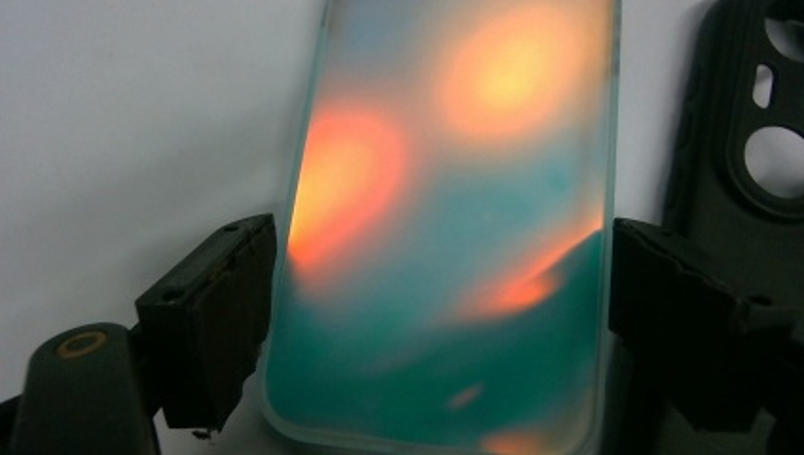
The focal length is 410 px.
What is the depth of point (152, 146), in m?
0.10
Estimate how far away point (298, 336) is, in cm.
8.8
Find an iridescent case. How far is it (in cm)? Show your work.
Pixel: (433, 349)
Edges: (288, 216), (605, 231)
Size in the image = sqrt((605 - 288)**2 + (231 - 216)**2) = 317 px
Actual size ~ 7.3 cm
Distance = focal length * actual size / size in the image = 410 * 7.3 / 317 = 9.4 cm
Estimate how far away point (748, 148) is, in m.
0.10
